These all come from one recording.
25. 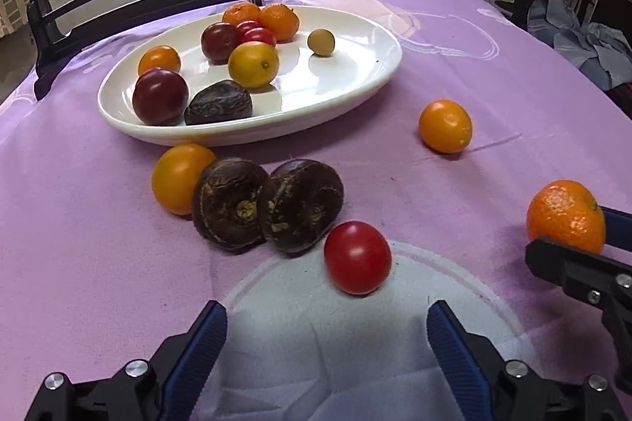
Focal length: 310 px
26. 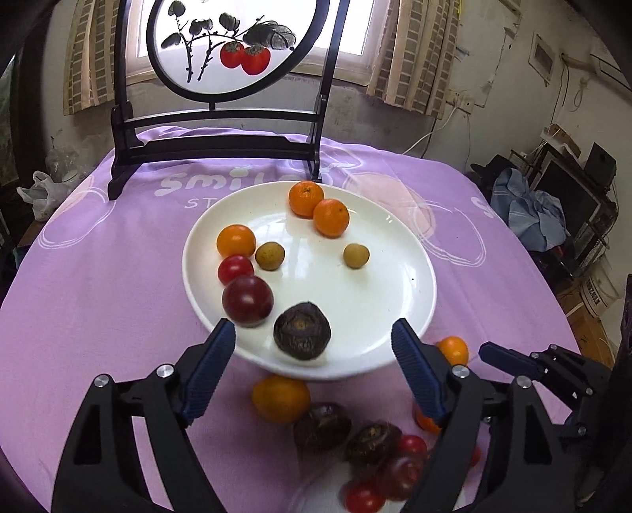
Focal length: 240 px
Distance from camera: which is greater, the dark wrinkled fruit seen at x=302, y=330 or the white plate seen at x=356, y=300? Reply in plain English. It's the white plate.
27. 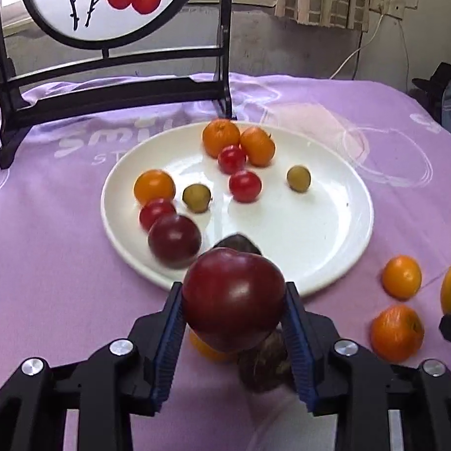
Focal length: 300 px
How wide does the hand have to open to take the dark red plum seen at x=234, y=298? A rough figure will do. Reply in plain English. roughly 4 centimetres
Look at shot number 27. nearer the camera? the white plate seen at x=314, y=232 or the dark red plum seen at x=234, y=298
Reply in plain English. That's the dark red plum.
